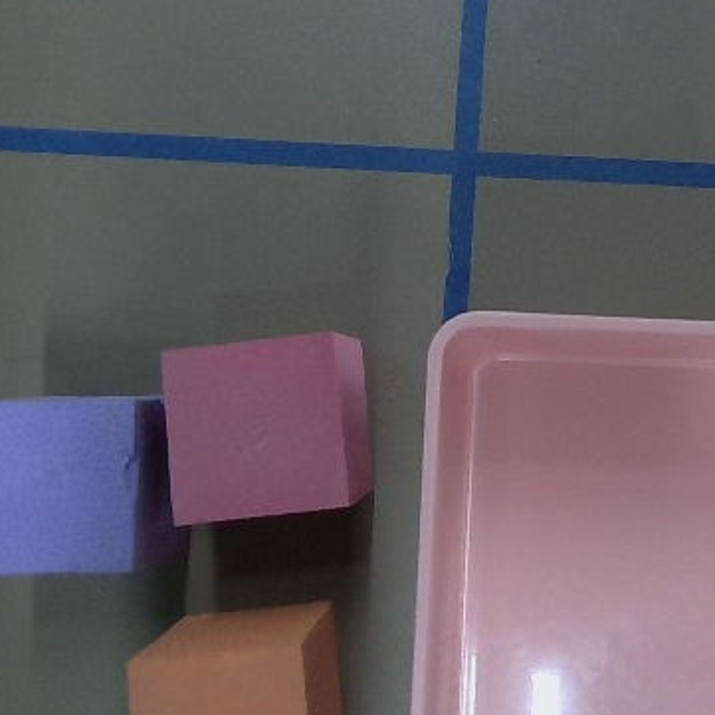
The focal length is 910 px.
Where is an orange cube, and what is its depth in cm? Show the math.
Position in the image: (236, 702)
Edges: (132, 714), (341, 700)
Span in pixels = sqrt((341 - 132)**2 + (714 - 700)**2) = 209 px
Physical span ~ 7.7 cm
Depth = focal length * physical span / span in pixels = 910 * 7.7 / 209 = 33.5 cm
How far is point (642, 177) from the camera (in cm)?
37.4
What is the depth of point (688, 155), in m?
0.375
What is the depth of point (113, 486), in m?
0.311
